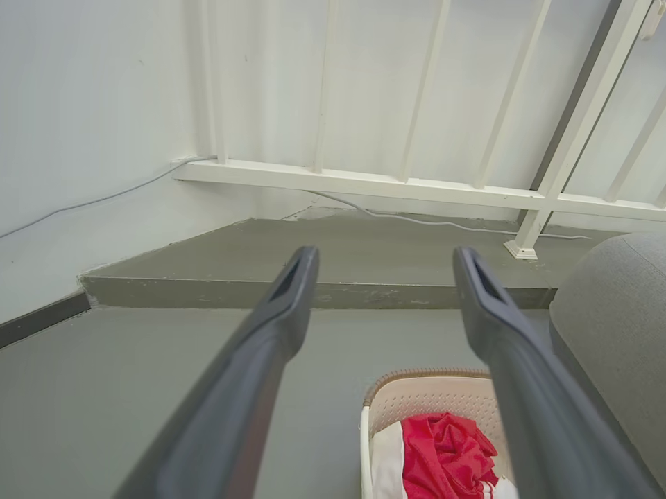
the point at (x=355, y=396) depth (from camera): 0.617 meters
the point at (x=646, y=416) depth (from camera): 0.434 meters
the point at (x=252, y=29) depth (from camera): 0.681 meters
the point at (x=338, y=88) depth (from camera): 0.884 meters
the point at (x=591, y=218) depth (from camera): 1.040 meters
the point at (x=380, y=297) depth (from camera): 0.773 meters
